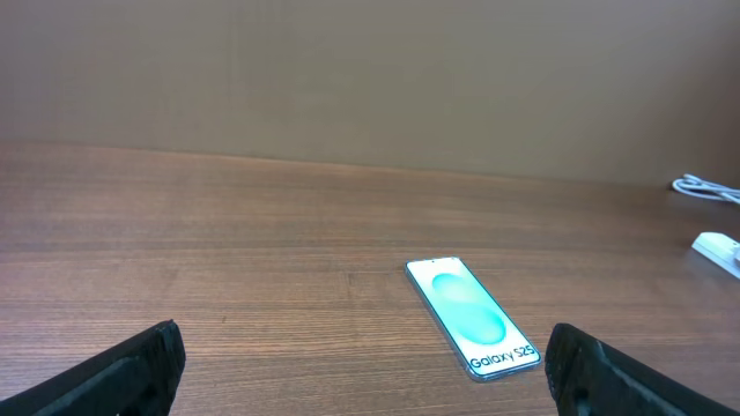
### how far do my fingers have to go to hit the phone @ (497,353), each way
About 0.108 m to the right, 0.176 m down and 0.160 m forward.

